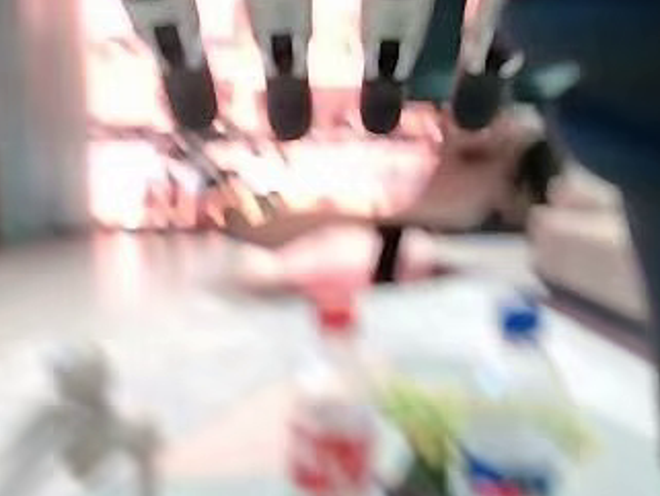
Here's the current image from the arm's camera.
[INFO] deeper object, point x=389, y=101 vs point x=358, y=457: point x=358, y=457
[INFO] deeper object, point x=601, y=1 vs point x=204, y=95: point x=204, y=95
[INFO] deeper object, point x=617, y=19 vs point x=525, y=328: point x=525, y=328
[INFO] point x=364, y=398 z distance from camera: 37.5 cm
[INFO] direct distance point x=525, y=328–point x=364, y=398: 10.2 cm
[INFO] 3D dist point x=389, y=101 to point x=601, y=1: 11.2 cm
